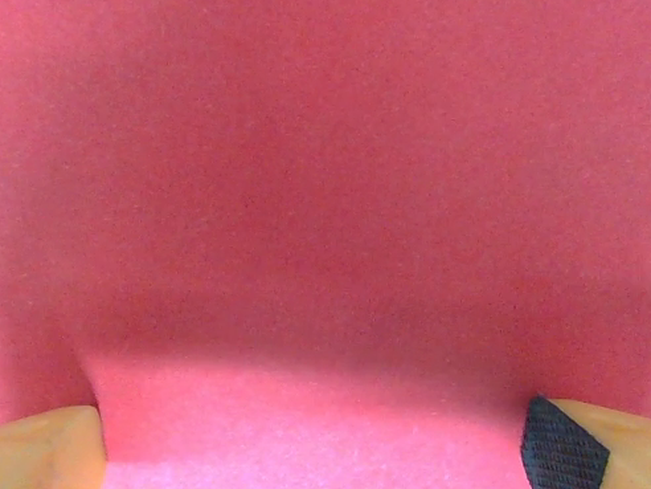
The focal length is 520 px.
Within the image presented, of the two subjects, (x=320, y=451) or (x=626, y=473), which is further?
(x=320, y=451)

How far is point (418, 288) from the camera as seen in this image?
0.083 metres

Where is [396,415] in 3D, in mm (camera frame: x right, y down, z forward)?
(12, 30, 91)

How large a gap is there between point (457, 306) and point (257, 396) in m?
0.037

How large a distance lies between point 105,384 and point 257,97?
55 millimetres

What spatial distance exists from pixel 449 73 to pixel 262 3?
27 millimetres

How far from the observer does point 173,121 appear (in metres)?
0.072

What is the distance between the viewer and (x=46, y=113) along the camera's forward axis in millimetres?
71

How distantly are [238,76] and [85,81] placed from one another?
21 mm

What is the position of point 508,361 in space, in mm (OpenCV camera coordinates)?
(31, 20, 88)

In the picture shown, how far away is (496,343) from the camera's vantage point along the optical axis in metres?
0.087

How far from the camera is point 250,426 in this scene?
91 millimetres

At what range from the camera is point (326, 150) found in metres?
0.074

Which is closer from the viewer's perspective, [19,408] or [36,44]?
[36,44]

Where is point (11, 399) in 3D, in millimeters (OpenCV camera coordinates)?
(-54, 27, 88)

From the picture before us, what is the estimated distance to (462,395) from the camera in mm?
90

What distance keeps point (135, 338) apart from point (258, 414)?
0.081 ft

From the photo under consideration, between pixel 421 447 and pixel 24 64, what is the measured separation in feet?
0.290

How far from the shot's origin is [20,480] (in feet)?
0.219

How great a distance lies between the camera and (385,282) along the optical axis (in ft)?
0.270

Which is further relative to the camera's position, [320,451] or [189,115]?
[320,451]
